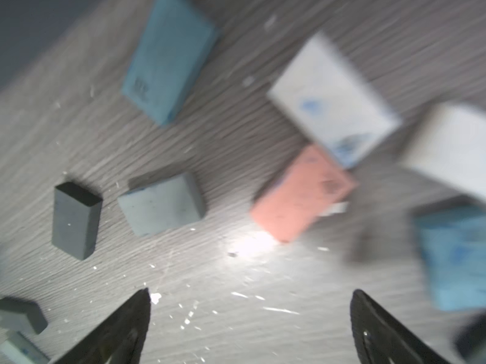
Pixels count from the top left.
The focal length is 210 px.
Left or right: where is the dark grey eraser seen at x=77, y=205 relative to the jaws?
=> left
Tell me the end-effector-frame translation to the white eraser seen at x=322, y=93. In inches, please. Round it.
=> right by 1 in, up by 3 in, forward by 1 in
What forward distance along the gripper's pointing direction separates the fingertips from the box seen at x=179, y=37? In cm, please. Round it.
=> 3 cm
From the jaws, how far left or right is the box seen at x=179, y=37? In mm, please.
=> left by 29 mm
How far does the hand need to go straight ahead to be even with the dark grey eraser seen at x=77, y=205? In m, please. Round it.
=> 0.04 m
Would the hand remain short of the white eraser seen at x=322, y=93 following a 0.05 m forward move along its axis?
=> no
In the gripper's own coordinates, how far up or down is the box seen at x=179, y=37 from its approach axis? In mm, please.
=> up by 99 mm
